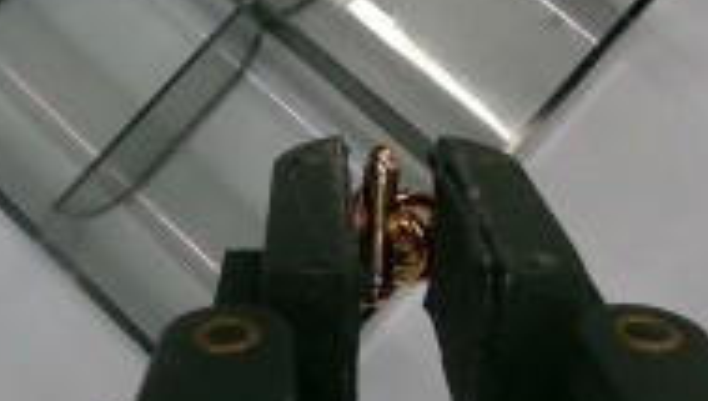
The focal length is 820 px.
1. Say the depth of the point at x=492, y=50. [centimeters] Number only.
18.3
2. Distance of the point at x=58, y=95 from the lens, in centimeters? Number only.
18.9
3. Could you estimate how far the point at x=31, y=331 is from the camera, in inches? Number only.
7.2
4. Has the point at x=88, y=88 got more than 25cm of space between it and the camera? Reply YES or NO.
NO
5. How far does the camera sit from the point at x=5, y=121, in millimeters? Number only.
190
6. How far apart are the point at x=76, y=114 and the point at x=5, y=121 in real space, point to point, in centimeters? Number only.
1.8
